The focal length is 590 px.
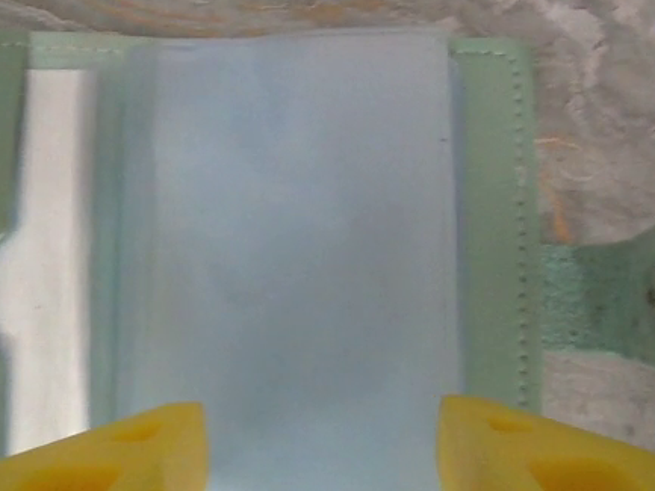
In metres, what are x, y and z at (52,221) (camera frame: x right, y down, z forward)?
(-0.057, -0.005, 0.120)

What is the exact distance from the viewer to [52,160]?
0.120 meters

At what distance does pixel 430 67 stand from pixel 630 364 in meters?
0.073

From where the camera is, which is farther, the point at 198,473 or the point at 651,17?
the point at 651,17

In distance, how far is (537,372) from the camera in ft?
0.400

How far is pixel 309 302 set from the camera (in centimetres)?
12.1

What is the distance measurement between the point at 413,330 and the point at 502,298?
19 millimetres

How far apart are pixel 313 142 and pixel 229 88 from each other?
0.069ft

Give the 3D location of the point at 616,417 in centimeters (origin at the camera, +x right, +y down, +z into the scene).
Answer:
(5.8, 3.5, 12.2)

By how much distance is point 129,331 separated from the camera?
4.73 inches

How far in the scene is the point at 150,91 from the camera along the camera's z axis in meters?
0.121

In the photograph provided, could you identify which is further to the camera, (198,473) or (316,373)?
(316,373)

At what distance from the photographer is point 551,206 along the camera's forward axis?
122 millimetres

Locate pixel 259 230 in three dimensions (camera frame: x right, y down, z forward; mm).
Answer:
(-14, -3, 121)

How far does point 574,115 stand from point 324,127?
52mm

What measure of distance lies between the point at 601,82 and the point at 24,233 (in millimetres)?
124

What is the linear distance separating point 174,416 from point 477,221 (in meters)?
0.070

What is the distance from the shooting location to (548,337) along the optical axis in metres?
0.122

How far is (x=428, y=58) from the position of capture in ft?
0.400

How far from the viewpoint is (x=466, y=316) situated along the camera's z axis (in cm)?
12.2
